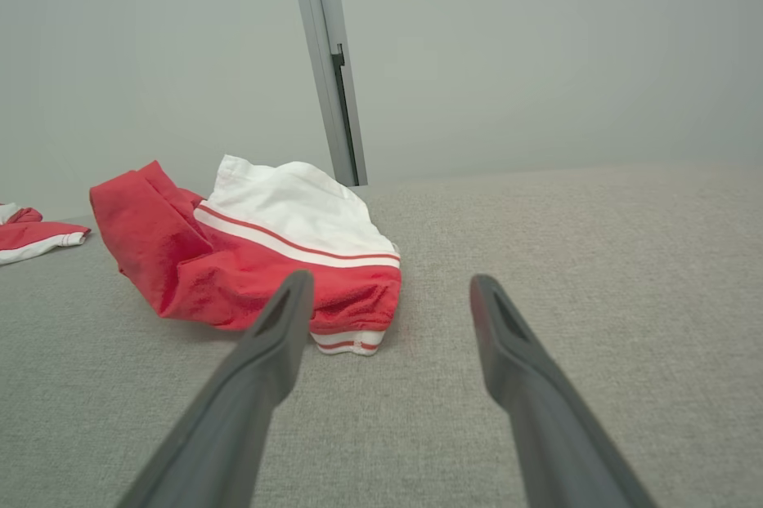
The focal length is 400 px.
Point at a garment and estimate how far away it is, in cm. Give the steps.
Position in the image: (206, 252)
Opposite edges: (94, 209), (400, 276)
Size in pixels = √((400 - 94)² + (276 - 209)²) = 313 px
Actual size ≈ 19.1 cm
Depth = focal length · actual size / size in pixels = 400 · 19.1 / 313 = 24.4 cm
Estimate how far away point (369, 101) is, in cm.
72.6
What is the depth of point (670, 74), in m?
0.66
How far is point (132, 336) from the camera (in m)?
0.28
